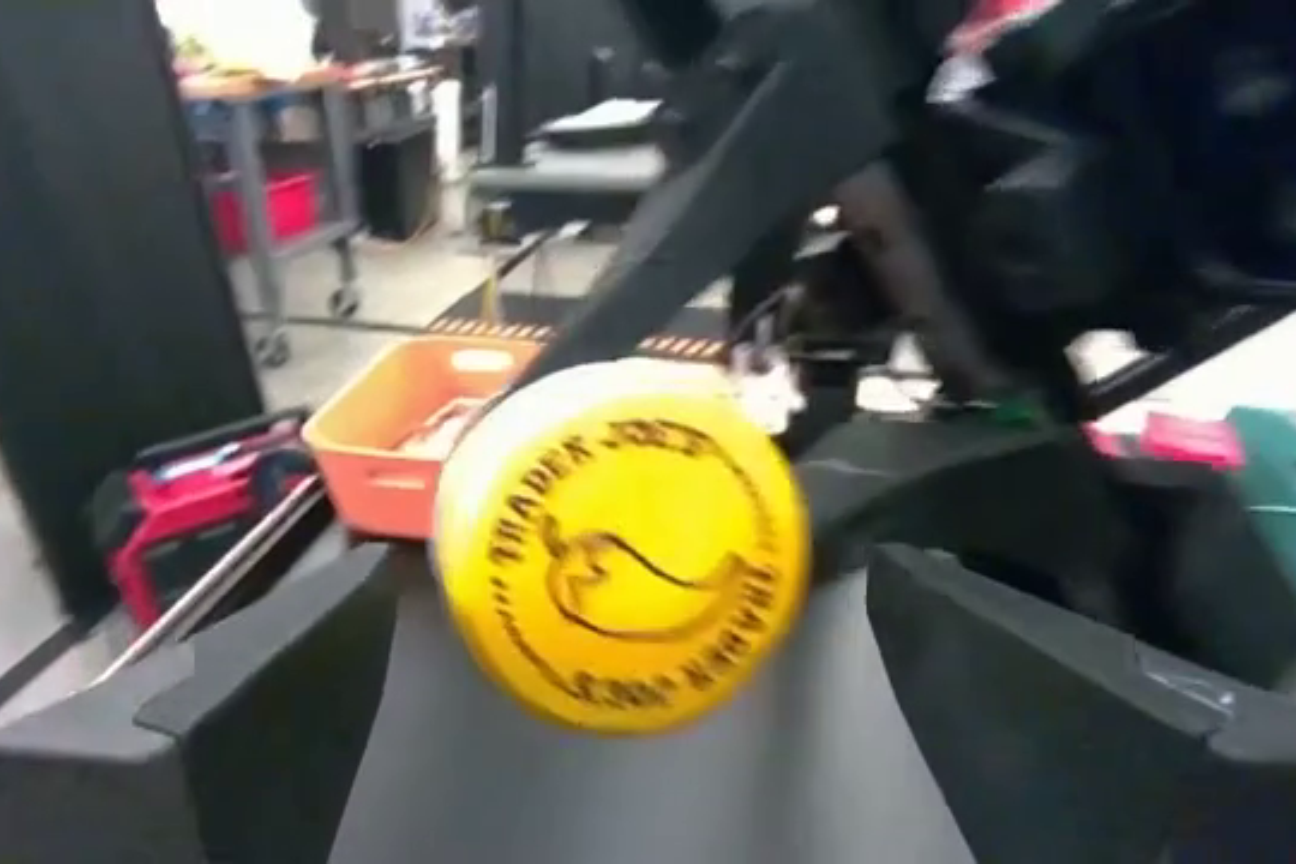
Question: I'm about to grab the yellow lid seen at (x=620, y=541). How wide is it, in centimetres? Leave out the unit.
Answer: 4.5

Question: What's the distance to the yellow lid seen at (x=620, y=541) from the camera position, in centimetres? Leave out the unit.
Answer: 9.5

